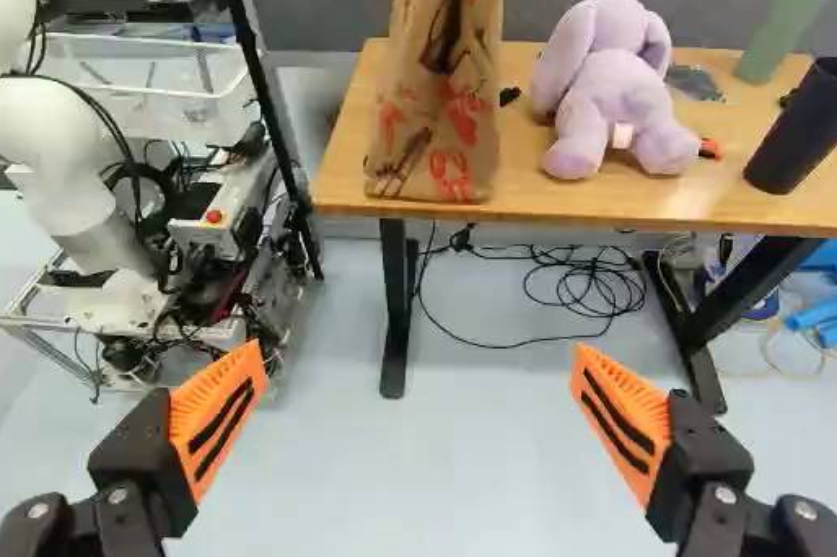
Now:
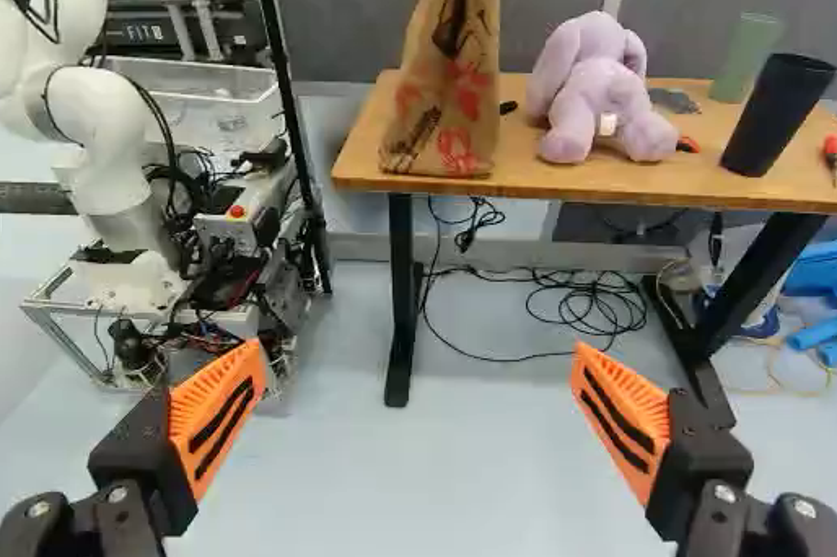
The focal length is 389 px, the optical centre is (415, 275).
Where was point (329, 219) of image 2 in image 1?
[318, 196]
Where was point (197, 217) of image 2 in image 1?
[171, 223]
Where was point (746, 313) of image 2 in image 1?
[749, 305]
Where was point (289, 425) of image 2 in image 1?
[284, 417]
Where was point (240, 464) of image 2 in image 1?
[240, 460]
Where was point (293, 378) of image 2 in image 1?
[287, 370]
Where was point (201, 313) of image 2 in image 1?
[184, 330]
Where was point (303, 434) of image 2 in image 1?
[301, 427]
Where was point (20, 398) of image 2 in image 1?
[16, 395]
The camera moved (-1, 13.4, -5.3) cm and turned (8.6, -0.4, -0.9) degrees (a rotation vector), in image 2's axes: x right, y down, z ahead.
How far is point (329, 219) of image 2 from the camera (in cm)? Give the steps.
Match in image 1: (318, 196)
Lens distortion: small
With the camera's turn undone = (318, 196) rotated by (-8.6, 0.4, 0.9) degrees = (323, 254)
Parallax in y = 254 - 219 = 35 px
Pixels from centre = 254 - 275 = -21 px
Depth = (focal length * move down - pixels from centre * move ahead) / parallax = (389 * 13.4 - (-21) * (-5.3)) / 35 = (5212.6 - 111.3) / 35 = 5101.3 / 35 = 145.8 cm
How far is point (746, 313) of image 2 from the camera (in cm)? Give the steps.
Match in image 1: (749, 305)
Lens distortion: small
With the camera's turn undone = (749, 305) rotated by (-8.6, 0.4, 0.9) degrees = (761, 371)
Parallax in y = 371 - 313 = 58 px
Pixels from centre = 371 - 275 = 96 px
Depth = (focal length * move down - pixels from centre * move ahead) / parallax = (389 * 13.4 - 96 * (-5.3)) / 58 = (5212.6 - (-508.8)) / 58 = 5721.4 / 58 = 98.6 cm
